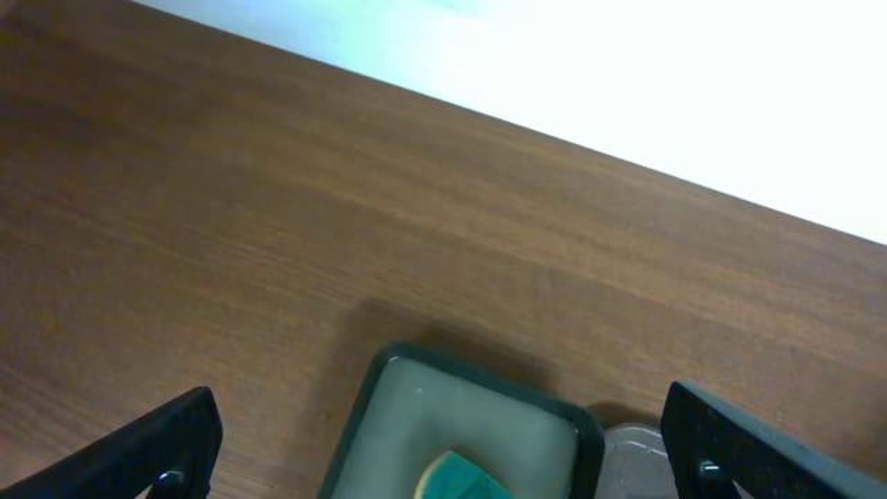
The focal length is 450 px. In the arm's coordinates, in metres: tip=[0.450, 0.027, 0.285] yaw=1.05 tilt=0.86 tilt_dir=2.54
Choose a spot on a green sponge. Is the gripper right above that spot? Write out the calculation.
Green sponge: at (453, 478)
Spot straight below the gripper: (405, 432)
Offset right in the picture ≈ 0.035 m
Offset up in the picture ≈ -0.032 m
Picture right, in the arm's axes = (cos(yaw), sin(yaw)) = (cos(1.05), sin(1.05)) = (0.498, 0.867)
Picture up, in the arm's axes = (-sin(yaw), cos(yaw)) = (-0.867, 0.498)
Move = offset right × picture right + offset up × picture up = 0.035 × (0.498, 0.867) + (-0.032) × (-0.867, 0.498) = (0.045, 0.014) m
Target = tip + move = (0.450, 0.027) + (0.045, 0.014) = (0.495, 0.041) m
Distance to move = √(0.045² + 0.014²) = 0.047 m
Lined up (within 0.02 m)? 0.047 ≥ 0.02, so no
